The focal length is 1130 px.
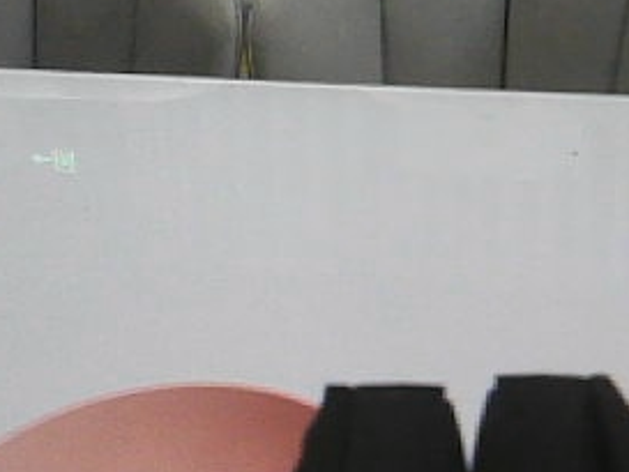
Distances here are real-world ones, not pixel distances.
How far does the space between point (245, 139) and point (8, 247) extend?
19.9 cm

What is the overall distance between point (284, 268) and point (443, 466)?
0.512 m

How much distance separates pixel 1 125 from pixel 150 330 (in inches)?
13.00

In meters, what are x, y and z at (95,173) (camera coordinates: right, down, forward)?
(-0.137, -0.040, 0.739)

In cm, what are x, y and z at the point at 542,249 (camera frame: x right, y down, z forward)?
(12.6, 0.8, 61.9)

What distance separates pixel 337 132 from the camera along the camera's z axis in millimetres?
798

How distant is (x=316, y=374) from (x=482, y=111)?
1.220 ft

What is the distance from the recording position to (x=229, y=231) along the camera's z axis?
0.654 metres

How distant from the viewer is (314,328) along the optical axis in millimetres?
553

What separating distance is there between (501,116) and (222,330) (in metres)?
0.345

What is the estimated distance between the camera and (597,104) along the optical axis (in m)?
0.840

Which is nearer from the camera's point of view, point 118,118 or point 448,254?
point 448,254

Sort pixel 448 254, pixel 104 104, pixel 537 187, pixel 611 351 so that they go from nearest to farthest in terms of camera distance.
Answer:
pixel 611 351
pixel 448 254
pixel 537 187
pixel 104 104

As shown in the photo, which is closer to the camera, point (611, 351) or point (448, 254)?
point (611, 351)

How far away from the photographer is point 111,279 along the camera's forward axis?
23.85 inches

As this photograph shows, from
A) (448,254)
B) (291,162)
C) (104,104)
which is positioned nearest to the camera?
(448,254)

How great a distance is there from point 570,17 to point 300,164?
48.3 centimetres

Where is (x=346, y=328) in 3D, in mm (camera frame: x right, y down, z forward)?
(16, 44, 552)

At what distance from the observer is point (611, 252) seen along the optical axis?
2.023 feet

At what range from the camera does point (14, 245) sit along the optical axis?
64.7 cm

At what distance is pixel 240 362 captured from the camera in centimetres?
52.8

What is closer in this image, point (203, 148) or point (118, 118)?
point (203, 148)

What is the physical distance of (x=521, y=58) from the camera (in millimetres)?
1148
